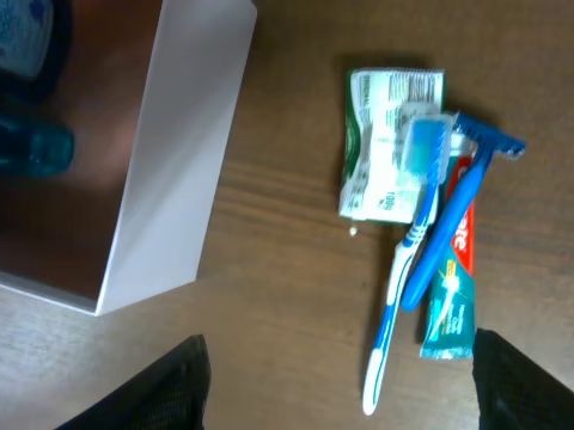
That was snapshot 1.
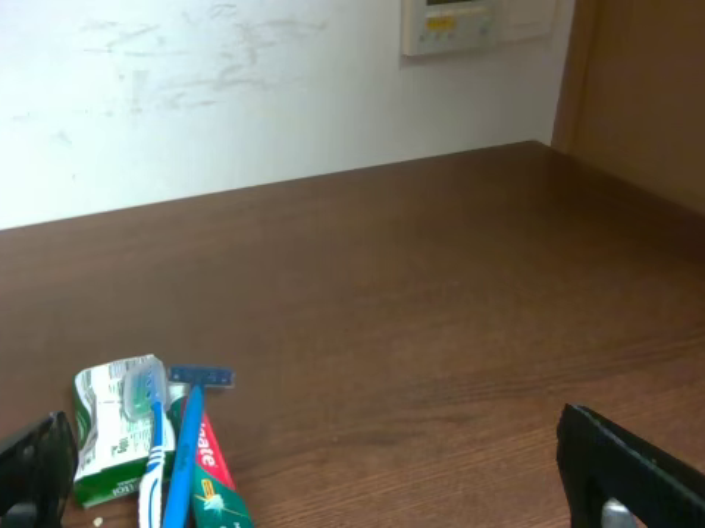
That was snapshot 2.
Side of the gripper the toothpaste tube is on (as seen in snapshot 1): right
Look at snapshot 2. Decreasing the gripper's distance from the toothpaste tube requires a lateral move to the left.
